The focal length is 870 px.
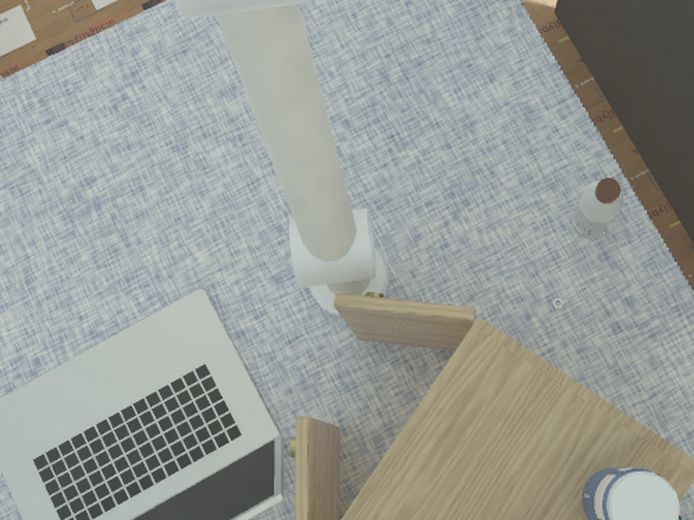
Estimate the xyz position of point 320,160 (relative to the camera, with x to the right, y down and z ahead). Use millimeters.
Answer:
(-25, -95, 841)

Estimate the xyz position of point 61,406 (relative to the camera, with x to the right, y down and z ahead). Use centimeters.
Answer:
(-38.8, 20.1, 122.1)

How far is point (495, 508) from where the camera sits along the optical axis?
34.43 inches

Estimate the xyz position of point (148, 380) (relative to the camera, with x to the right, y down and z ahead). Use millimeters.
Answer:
(-271, 165, 1216)

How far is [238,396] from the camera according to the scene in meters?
1.196

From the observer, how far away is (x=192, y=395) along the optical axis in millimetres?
1203

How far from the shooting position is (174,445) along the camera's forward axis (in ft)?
3.904

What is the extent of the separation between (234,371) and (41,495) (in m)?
0.304

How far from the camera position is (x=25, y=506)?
1.195 m

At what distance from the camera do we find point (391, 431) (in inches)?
46.20

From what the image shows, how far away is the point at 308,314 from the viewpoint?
1.224 metres

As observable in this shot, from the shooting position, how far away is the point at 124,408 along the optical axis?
1211 millimetres

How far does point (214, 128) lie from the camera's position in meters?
1.304

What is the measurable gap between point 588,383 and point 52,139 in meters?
0.851

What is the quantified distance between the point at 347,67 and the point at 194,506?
65.6 cm
